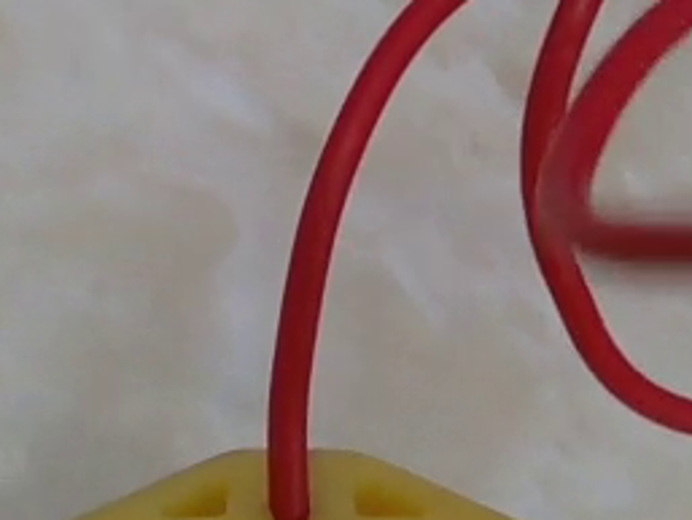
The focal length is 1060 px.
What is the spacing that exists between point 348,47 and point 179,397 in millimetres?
79

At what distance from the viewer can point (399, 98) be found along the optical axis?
219 millimetres

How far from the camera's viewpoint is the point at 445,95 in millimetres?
222

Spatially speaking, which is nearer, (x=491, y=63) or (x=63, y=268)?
(x=63, y=268)

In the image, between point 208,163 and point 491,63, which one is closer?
point 208,163

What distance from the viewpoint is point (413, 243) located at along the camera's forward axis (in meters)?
0.21

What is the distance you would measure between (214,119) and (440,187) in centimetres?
4.8

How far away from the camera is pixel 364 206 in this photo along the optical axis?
21.1cm

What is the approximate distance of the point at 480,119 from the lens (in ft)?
0.73

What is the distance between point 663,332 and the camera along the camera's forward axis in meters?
0.22

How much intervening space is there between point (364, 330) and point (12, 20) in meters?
0.09

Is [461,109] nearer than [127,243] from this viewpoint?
No

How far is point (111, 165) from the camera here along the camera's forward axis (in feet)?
0.66

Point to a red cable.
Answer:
(302, 278)

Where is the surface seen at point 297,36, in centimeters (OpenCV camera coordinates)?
(-1.0, -4.6, 21.6)

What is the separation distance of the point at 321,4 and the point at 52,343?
0.290ft

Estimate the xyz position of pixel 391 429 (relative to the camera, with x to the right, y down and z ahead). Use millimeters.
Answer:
(8, 31, 203)

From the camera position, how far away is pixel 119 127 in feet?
0.66
